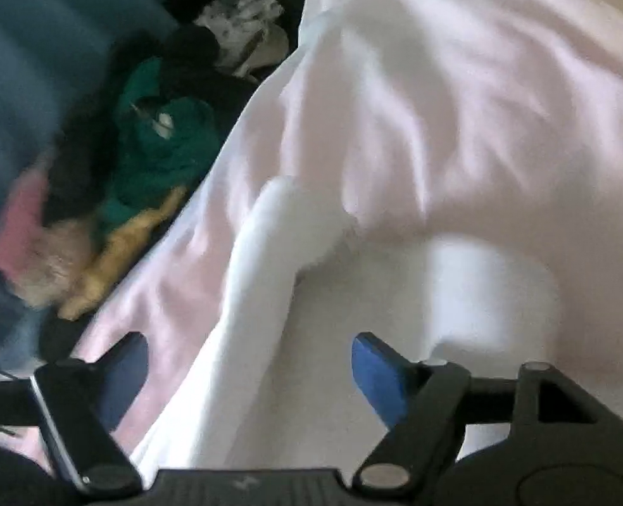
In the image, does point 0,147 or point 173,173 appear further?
point 0,147

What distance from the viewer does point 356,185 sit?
265mm

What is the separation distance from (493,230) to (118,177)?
0.88 m

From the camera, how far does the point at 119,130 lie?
95.0cm

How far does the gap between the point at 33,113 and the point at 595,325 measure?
1.40m

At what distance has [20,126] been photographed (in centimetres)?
113.1

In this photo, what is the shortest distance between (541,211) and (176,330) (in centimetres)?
23.0

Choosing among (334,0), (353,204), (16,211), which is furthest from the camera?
(16,211)

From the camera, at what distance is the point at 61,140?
103.5 cm

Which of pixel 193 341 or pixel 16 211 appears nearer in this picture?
pixel 193 341

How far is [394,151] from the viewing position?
0.26 meters

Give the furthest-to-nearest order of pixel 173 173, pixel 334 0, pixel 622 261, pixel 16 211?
pixel 16 211 > pixel 173 173 > pixel 334 0 > pixel 622 261

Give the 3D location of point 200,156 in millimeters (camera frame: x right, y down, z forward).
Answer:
(-206, -182, 851)

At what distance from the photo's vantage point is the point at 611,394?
0.15 metres

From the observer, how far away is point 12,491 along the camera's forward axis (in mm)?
47

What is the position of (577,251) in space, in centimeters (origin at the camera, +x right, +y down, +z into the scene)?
(11.9, 0.0, 18.5)

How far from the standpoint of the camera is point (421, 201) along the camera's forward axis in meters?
0.24

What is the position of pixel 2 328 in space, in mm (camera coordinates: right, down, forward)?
(-905, 233, 1168)

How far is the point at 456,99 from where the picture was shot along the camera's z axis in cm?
24.7

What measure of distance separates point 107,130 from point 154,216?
26.1 centimetres

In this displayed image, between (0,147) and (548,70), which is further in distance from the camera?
(0,147)

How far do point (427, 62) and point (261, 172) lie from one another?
0.13m

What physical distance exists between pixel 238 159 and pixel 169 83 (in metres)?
0.70
